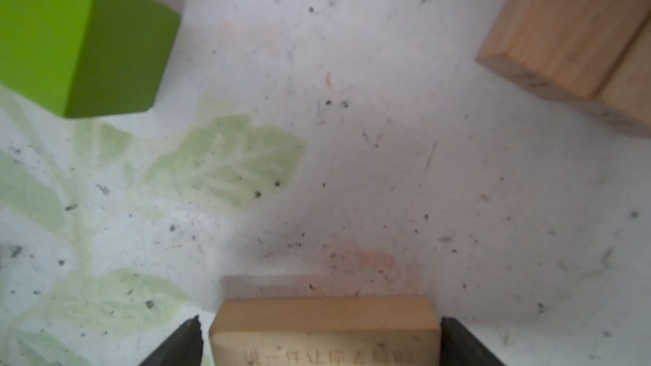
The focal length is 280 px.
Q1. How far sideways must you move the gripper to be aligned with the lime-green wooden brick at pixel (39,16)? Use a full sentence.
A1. Relative to the jaws, the side-to-side position of the lime-green wooden brick at pixel (39,16) is 5.3 centimeters to the left.

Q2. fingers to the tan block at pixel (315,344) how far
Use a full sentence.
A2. Distance from the claw tips to the tan block at pixel (315,344) is estimated at 0.7 centimeters.

